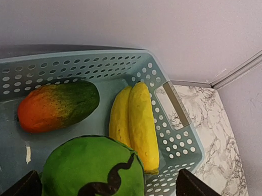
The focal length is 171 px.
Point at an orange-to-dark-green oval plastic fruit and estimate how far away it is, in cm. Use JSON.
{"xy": [57, 107], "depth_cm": 19.1}
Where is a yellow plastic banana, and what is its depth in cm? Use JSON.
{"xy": [137, 122], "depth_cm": 22.6}
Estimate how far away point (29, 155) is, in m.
0.193
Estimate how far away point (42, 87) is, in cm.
20.3
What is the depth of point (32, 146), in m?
0.201
